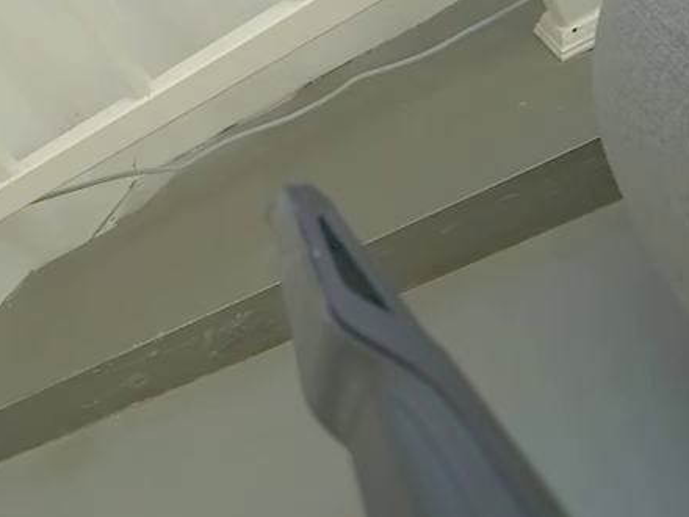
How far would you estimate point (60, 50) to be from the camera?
977 mm

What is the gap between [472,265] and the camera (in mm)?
786

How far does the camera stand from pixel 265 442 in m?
0.75

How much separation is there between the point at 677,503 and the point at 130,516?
1.484ft

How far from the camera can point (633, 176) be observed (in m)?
0.47

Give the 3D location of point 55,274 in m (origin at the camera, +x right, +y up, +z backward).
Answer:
(-0.381, -0.031, -0.997)

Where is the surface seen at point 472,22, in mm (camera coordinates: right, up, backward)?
(142, 266, -920)

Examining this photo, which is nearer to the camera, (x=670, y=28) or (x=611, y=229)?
(x=670, y=28)

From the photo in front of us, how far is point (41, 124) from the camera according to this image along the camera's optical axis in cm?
104.1

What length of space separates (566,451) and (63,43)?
0.75m

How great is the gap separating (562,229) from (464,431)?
2.341ft

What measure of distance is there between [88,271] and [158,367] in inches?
8.23

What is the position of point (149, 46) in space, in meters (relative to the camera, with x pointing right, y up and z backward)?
(-0.252, 0.285, -0.999)

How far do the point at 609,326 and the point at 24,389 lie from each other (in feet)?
1.93

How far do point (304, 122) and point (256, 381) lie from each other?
32.3 cm

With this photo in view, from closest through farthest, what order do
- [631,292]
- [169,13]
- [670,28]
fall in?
1. [670,28]
2. [631,292]
3. [169,13]

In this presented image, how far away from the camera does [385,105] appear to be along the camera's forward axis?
0.89 metres

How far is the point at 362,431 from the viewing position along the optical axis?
86 mm

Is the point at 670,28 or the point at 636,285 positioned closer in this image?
the point at 670,28

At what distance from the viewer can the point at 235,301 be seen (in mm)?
788

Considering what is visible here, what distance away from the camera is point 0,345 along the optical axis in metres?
0.94

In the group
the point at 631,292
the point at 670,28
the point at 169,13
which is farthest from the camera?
the point at 169,13
